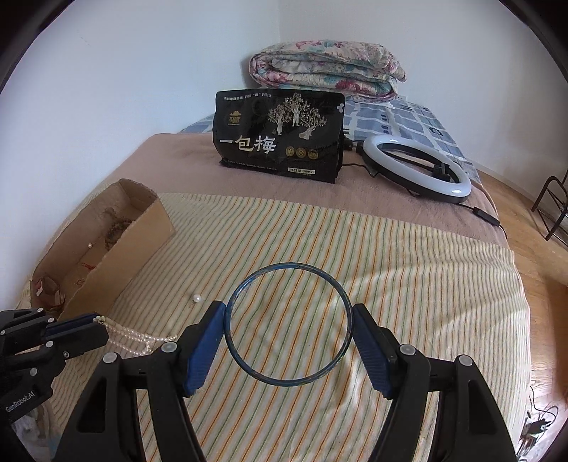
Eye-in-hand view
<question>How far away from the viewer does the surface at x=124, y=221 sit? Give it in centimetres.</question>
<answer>28.7 centimetres</answer>
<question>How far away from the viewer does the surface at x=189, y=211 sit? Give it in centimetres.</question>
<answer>31.6 centimetres</answer>
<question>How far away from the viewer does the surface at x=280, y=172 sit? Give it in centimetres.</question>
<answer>37.0 centimetres</answer>
